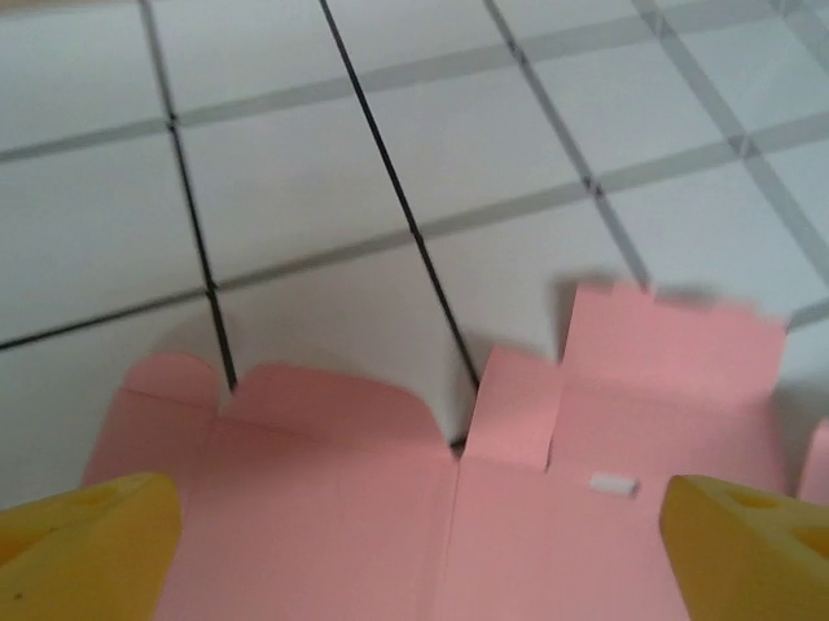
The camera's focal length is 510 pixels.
**Question:** Give me the side offset to the card near (390, 493), measured from the fingertips. Round it.
**Answer:** 1 cm left

**Question:** Question for the scene: gripper goes 4 cm ahead in its facing direction — is the card near (390, 493) still beyond it? Return a boolean.
**Answer:** true

